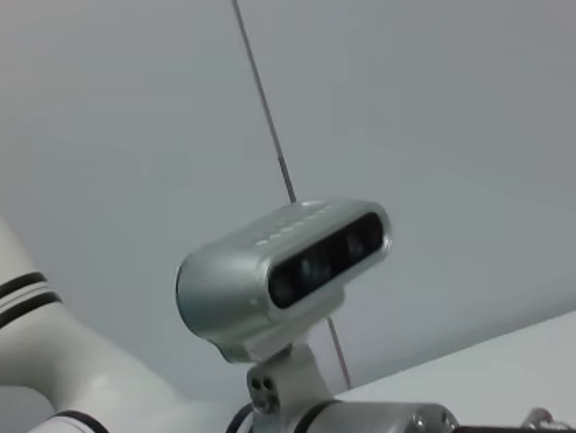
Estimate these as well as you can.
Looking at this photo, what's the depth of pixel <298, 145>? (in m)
Looks like 0.899 m.
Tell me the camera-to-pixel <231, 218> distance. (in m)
Close to 0.898 m.
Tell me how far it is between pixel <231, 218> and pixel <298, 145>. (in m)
The distance is about 0.089 m.
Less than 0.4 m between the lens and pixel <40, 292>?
No
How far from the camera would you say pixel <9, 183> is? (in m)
I'd estimate 0.866 m.
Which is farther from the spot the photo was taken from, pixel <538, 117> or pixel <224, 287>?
It would be pixel <538, 117>.
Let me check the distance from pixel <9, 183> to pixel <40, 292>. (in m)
Looks like 0.371 m.
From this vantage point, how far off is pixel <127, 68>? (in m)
Maybe 0.869 m.
